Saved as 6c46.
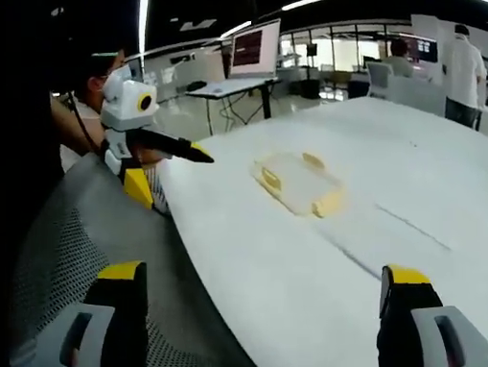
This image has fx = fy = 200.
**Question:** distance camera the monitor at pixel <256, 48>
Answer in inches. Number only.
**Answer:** 27.9

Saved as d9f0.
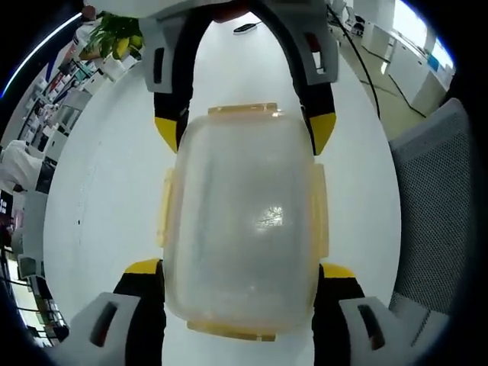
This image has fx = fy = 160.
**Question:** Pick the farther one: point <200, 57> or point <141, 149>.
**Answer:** point <200, 57>

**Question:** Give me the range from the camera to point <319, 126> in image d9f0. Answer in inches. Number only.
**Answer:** 3.8

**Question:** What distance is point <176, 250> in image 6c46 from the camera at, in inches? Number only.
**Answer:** 11.2

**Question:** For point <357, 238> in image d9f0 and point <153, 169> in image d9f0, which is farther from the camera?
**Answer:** point <153, 169> in image d9f0

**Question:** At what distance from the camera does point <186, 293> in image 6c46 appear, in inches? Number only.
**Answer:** 8.7

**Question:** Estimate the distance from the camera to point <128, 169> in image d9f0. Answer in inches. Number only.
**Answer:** 9.0

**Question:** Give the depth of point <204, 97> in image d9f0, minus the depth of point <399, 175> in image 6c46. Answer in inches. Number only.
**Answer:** -2.8

